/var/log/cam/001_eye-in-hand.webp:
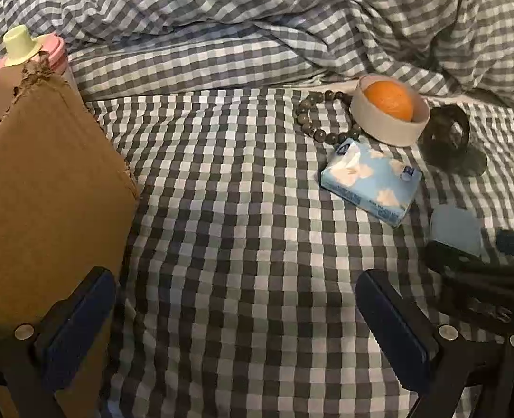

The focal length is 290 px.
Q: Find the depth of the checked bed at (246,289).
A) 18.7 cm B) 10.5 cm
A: A
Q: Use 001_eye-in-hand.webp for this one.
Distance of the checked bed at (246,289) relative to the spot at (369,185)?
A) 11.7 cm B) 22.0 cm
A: A
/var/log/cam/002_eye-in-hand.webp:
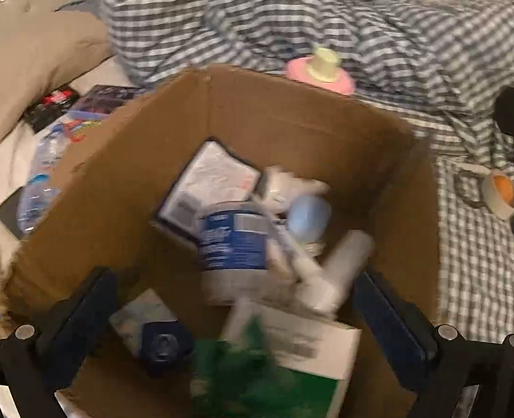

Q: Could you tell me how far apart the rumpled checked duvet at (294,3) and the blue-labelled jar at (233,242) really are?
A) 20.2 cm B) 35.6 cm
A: B
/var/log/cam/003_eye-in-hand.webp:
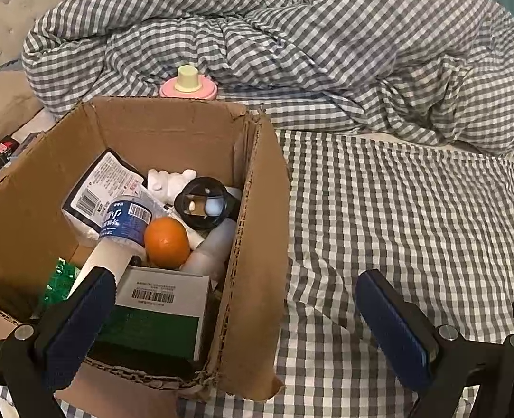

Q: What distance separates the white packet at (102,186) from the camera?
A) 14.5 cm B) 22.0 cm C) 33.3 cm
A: C
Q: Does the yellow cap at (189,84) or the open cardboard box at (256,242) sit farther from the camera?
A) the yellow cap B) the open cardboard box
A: A
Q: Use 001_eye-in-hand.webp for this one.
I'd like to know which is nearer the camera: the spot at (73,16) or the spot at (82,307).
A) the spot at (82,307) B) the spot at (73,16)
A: A
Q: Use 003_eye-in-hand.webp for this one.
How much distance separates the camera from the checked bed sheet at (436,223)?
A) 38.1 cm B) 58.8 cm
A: A
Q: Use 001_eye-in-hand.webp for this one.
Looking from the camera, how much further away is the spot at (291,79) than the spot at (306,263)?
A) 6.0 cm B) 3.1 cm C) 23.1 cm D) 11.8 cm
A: D
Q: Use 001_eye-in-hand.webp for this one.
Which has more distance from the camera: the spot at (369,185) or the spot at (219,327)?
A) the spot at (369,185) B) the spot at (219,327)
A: A
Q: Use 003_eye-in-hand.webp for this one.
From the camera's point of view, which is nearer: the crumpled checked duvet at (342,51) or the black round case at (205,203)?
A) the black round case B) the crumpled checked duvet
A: A
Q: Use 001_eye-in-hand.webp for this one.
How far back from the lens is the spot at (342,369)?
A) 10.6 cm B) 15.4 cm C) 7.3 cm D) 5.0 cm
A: B
